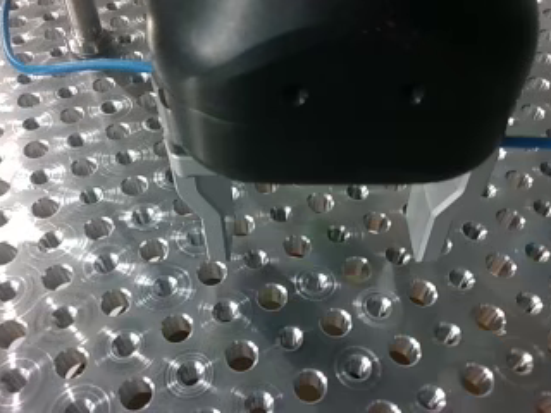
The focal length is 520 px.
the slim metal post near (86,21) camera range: 8.5 in
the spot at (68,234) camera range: 6.6 in
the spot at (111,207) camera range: 6.9 in
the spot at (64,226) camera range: 6.7 in
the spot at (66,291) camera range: 6.1 in
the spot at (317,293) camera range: 6.1 in
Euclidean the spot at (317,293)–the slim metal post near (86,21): 5.8 in
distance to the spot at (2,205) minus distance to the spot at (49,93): -1.4 in
